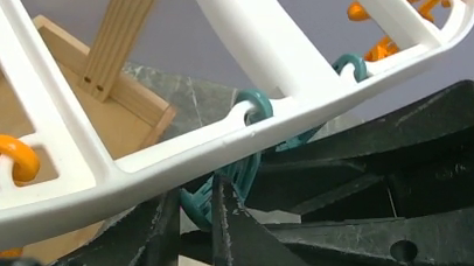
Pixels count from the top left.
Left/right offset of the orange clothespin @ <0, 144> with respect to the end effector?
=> 4.3cm left, more or less.
